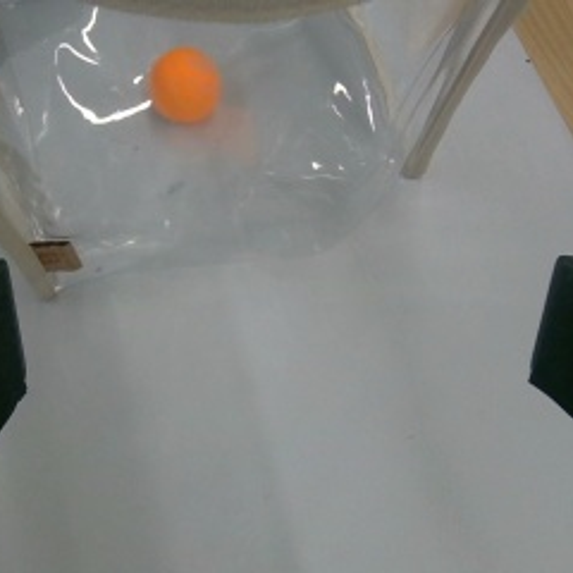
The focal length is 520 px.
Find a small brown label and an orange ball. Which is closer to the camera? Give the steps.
Small brown label: pixel (56, 254), depth ~ 23.7 cm
Orange ball: pixel (182, 75), depth ~ 30.1 cm
Depths: 23.7 < 30.1
Answer: small brown label
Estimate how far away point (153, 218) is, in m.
0.296
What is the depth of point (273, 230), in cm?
29.7
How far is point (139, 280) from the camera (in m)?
0.286
